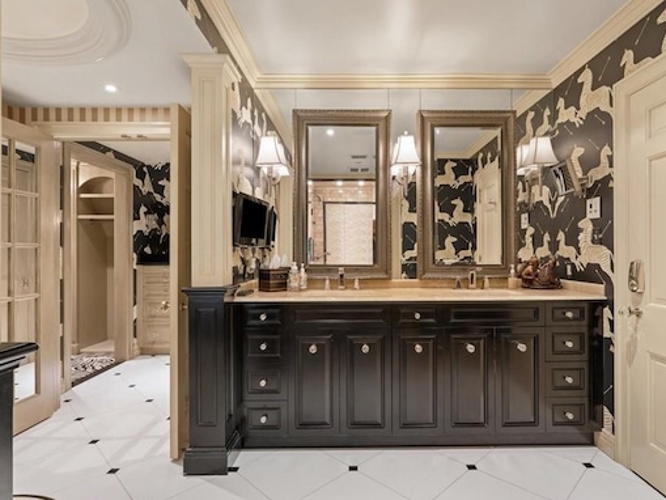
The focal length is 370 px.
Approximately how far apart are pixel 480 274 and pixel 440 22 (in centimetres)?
187

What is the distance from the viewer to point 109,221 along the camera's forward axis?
5462 millimetres

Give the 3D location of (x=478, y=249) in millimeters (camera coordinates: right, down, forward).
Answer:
(1220, -4, 2997)

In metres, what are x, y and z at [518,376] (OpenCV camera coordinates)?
(1.25, 0.85, 2.38)

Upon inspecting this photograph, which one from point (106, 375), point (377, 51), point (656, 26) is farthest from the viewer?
point (106, 375)

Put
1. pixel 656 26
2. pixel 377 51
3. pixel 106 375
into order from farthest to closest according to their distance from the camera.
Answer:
1. pixel 106 375
2. pixel 377 51
3. pixel 656 26

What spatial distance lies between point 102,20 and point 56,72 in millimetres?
875

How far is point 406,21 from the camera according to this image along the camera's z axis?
2.31 metres

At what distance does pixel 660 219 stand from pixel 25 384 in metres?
4.49

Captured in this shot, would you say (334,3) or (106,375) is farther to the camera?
(106,375)

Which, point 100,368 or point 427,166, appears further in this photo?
point 100,368

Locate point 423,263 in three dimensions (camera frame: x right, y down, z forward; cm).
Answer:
(76, 12, 301)

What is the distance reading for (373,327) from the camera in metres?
2.43

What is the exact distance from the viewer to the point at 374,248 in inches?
120

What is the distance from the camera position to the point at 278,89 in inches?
120

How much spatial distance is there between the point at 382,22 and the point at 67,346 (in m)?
3.80

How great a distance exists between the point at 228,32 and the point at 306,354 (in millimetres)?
2126

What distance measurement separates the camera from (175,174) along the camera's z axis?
2356 millimetres

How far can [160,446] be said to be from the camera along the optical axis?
2574mm

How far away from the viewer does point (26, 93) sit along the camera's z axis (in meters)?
2.89

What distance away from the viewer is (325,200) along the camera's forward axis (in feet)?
10.00

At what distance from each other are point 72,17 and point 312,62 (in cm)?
145

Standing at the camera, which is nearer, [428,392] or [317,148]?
[428,392]
